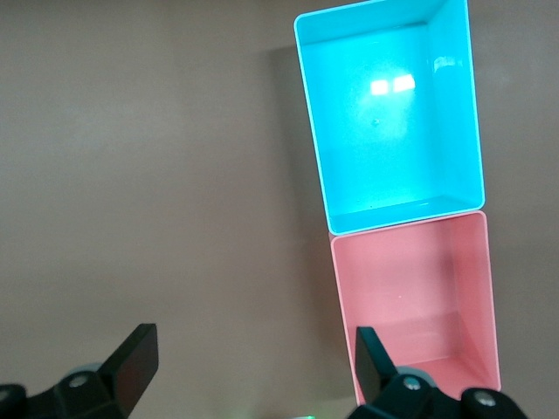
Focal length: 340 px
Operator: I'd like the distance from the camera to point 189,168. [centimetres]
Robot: 59.7 centimetres
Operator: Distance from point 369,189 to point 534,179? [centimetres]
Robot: 29.8 centimetres
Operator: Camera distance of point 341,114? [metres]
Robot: 0.587 metres
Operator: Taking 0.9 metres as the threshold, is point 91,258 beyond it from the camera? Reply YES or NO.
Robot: NO
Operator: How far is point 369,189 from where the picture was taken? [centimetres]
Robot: 60.8 centimetres
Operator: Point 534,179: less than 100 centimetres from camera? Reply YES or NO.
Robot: YES
